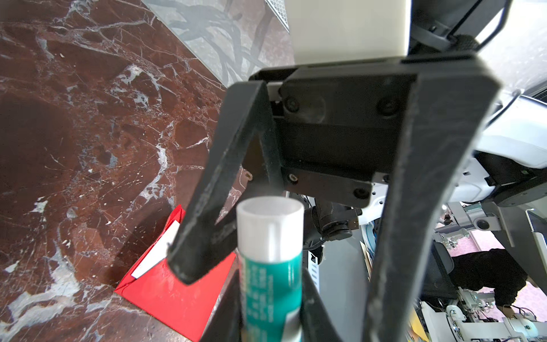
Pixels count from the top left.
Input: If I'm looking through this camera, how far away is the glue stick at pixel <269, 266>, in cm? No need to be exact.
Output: The depth is 6 centimetres.
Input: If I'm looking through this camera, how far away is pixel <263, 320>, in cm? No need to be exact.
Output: The depth is 6 centimetres.
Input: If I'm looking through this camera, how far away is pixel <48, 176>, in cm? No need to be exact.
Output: The depth is 20 centimetres.
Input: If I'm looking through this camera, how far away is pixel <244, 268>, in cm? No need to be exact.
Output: The depth is 6 centimetres.
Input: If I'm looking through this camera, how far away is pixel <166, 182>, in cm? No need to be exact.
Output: The depth is 28 centimetres.
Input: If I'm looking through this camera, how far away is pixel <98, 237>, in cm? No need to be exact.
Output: The depth is 20 centimetres.
